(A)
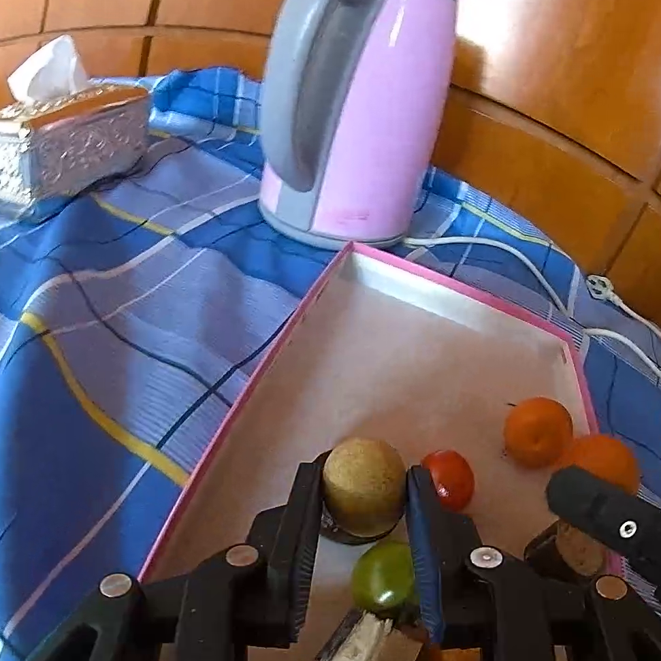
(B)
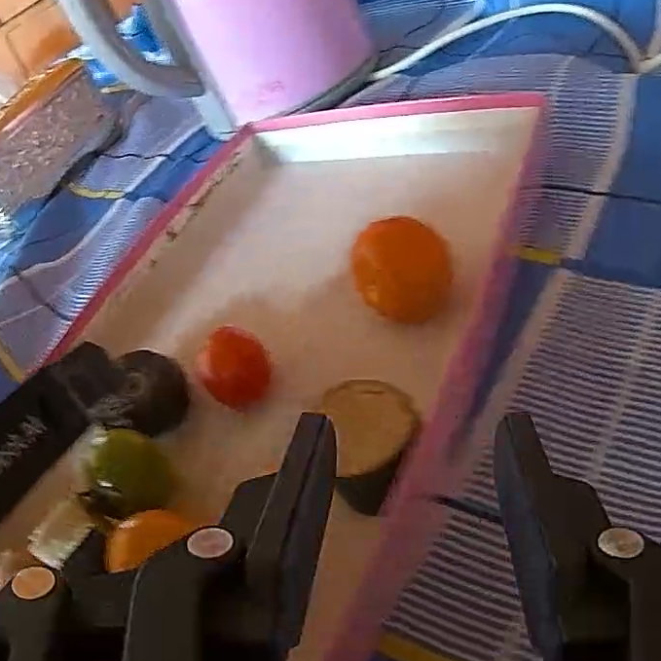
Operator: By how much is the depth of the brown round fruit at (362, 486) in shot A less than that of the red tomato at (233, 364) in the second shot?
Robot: 0.100 m
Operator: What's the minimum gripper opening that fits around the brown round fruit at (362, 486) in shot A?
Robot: 0.022 m
